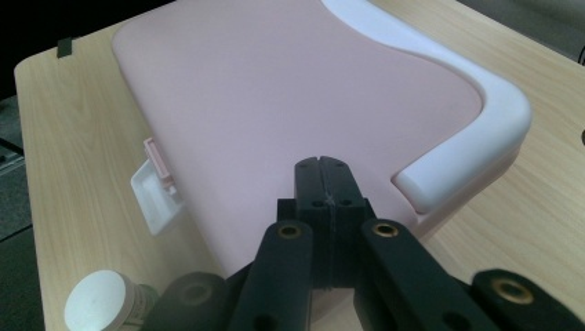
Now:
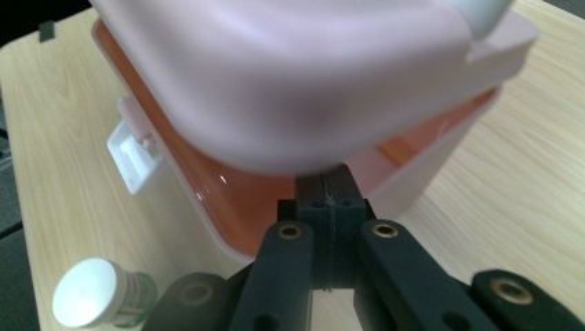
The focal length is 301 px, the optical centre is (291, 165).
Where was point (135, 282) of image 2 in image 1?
[141, 294]
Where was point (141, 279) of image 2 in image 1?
[146, 291]
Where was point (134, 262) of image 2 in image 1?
[139, 274]
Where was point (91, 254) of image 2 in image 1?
[99, 265]
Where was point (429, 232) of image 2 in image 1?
hidden
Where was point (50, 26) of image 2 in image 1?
[68, 43]
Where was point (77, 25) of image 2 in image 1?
[94, 42]
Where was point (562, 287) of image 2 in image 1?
hidden
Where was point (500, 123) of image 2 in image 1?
hidden
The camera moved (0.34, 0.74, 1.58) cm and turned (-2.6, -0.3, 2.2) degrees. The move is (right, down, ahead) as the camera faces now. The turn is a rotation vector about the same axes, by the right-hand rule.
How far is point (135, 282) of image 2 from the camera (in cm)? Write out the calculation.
Match in image 1: (141, 294)
Lens distortion: small
Without the rotation = (141, 294) rotated by (2.6, 0.3, -2.2) degrees = (150, 283)
Shift in x = 150 − 135 = 15 px
Pixels from centre = 150 − 291 = -141 px
Depth = (focal length × move right − pixels from centre × move ahead) / shift = (301 × 0.34 − (-141) × 1.58) / 15 = (102.34 − (-222.78)) / 15 = 325.12 / 15 = 21.7 cm
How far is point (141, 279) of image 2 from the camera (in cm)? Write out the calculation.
Match in image 1: (146, 291)
Lens distortion: small
Without the rotation = (146, 291) rotated by (2.6, 0.3, -2.2) degrees = (155, 280)
Shift in x = 155 − 141 = 14 px
Pixels from centre = 155 − 291 = -136 px
Depth = (focal length × move right − pixels from centre × move ahead) / shift = (301 × 0.34 − (-136) × 1.58) / 14 = (102.34 − (-214.88)) / 14 = 317.22 / 14 = 22.7 cm
